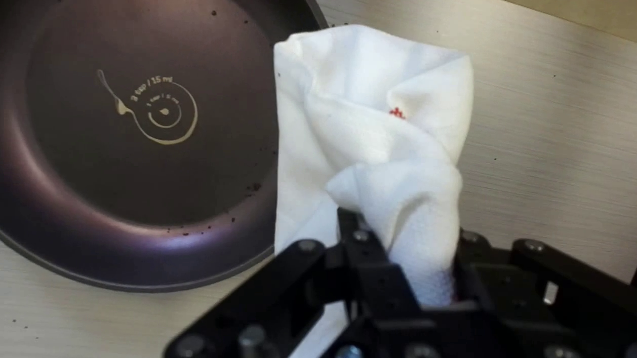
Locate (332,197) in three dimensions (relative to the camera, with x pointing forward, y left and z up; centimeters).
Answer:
(15.1, -0.6, -0.7)

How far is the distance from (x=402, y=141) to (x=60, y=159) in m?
0.34

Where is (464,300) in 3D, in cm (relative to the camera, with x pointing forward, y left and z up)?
(11.3, -4.5, -3.7)

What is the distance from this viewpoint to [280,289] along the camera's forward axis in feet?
0.33

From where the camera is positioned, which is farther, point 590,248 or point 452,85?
point 590,248

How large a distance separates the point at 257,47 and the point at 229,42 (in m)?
0.03

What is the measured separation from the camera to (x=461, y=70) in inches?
5.95

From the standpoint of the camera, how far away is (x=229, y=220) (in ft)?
1.22

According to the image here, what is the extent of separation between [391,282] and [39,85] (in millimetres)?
368

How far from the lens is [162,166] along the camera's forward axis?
358 millimetres

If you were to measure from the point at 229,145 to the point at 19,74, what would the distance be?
186 millimetres

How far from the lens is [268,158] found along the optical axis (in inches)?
14.57

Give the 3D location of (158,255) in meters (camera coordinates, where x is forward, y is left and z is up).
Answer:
(0.357, 0.153, -0.074)

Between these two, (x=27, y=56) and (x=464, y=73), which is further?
(x=27, y=56)

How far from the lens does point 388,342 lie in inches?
3.01

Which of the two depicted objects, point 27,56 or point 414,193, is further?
point 27,56

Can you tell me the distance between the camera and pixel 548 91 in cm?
40.1

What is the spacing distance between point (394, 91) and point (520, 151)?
328 mm

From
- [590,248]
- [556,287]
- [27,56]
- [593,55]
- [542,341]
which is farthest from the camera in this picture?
[590,248]

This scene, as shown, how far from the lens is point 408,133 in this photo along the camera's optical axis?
0.467 ft

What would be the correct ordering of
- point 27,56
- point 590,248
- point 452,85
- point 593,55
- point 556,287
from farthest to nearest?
point 590,248 → point 593,55 → point 27,56 → point 452,85 → point 556,287

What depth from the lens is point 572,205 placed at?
17.37 inches

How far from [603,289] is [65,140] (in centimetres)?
39.7
